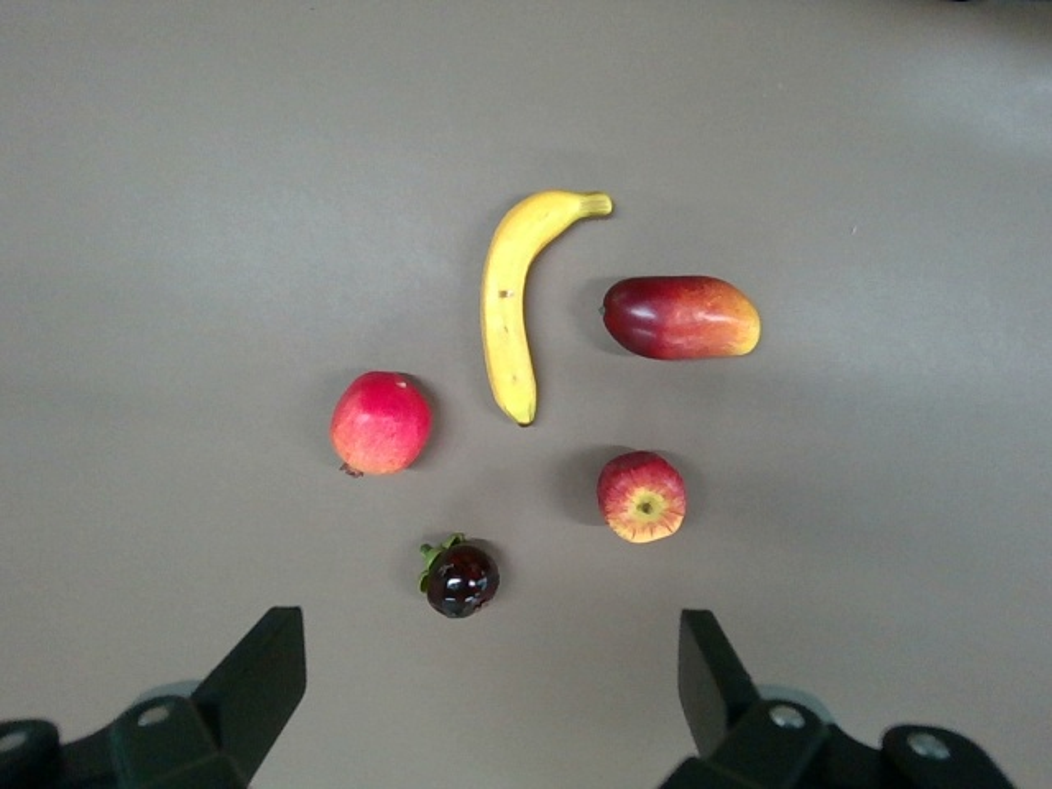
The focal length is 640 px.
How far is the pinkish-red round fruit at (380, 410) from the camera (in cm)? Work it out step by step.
Physical size ≈ 7.8 cm
Edges: (380, 372), (380, 474)
Size in pixels = 474 - 372 = 102 px
Depth = focal length * physical size / size in pixels = 640 * 7.8 / 102 = 48.9 cm
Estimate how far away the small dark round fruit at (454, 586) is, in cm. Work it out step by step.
Physical size ≈ 6.0 cm
Edges: (433, 608), (487, 554)
Size in pixels = sqrt((487 - 433)^2 + (608 - 554)^2) = 76 px
Depth = focal length * physical size / size in pixels = 640 * 6.0 / 76 = 50.5 cm
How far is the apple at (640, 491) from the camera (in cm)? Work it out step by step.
Physical size ≈ 7.1 cm
Edges: (634, 451), (649, 542)
Size in pixels = sqrt((649 - 634)^2 + (542 - 451)^2) = 92 px
Depth = focal length * physical size / size in pixels = 640 * 7.1 / 92 = 49.4 cm
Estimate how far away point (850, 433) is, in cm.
53.9
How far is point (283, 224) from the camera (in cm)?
51.6
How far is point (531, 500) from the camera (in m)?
0.55
